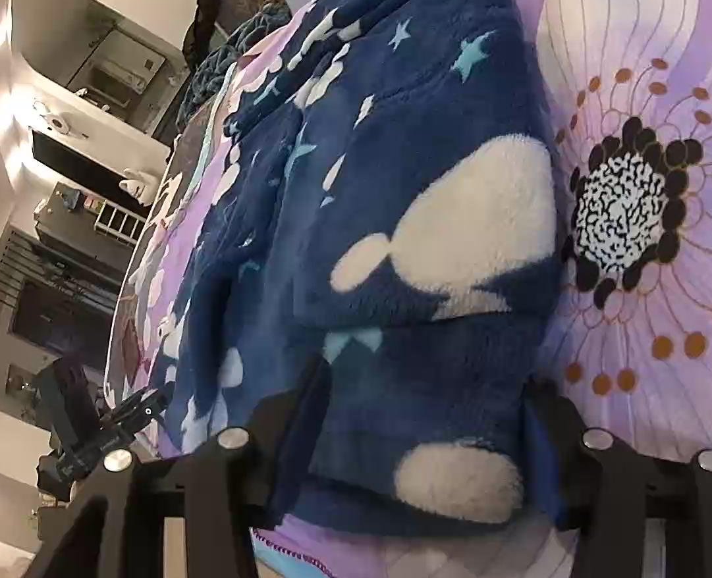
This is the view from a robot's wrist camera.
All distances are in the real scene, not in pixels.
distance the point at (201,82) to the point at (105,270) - 358.4 centimetres
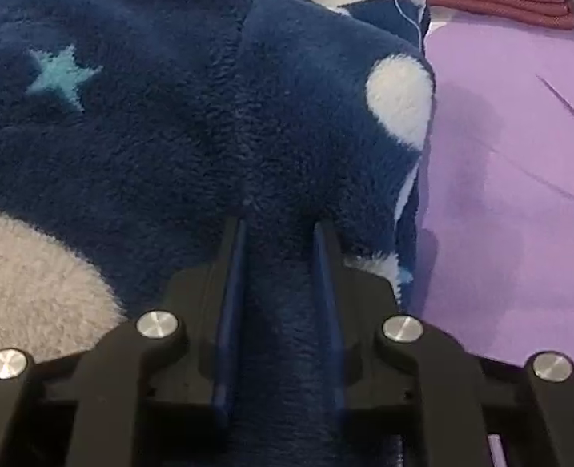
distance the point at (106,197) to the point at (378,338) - 6.9 centimetres
